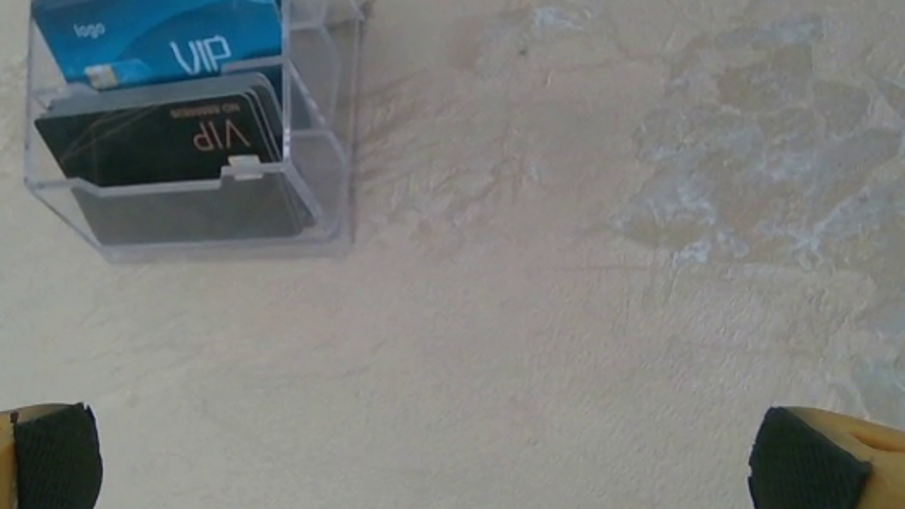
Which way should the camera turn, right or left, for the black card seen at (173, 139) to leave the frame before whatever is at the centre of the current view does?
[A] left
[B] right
B
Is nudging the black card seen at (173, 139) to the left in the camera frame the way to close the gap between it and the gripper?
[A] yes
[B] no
B
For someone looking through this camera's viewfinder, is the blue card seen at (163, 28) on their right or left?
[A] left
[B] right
A
